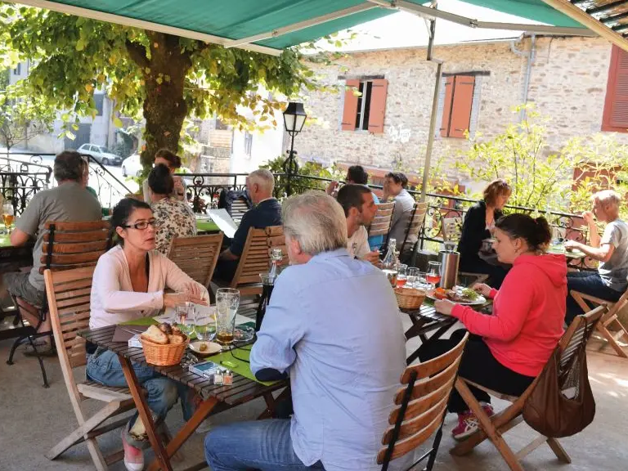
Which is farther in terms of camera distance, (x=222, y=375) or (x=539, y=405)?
(x=539, y=405)

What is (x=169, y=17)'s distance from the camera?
530cm

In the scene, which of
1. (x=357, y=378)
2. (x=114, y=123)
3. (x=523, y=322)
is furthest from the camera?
(x=114, y=123)

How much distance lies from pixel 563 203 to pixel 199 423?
26.5 ft

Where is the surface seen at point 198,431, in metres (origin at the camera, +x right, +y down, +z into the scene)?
(-0.68, 1.15, 3.83)

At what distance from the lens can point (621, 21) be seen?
4576 mm

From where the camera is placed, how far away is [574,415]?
10.9 feet

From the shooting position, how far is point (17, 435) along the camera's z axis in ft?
11.5

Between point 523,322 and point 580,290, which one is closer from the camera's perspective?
point 523,322

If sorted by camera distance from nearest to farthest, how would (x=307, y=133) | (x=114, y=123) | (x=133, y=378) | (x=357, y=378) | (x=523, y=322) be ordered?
(x=357, y=378) → (x=133, y=378) → (x=523, y=322) → (x=114, y=123) → (x=307, y=133)

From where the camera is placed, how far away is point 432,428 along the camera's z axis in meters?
2.53

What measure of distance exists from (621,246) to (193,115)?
6929mm

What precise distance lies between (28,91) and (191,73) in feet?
7.84

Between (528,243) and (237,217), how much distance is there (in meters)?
3.99

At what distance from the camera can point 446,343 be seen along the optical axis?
3857 millimetres

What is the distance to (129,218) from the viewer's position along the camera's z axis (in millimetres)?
3273

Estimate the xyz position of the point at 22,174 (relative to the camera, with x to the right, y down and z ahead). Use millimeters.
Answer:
(-3384, -708, 7445)

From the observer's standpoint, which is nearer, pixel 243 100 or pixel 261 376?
pixel 261 376

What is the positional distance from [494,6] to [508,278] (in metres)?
3.09

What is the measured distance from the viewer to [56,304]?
10.4ft

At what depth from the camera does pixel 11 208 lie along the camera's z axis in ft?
17.2

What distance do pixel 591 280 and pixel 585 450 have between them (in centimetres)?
240

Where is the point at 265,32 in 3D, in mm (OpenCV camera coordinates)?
(-454, -1891, 6086)
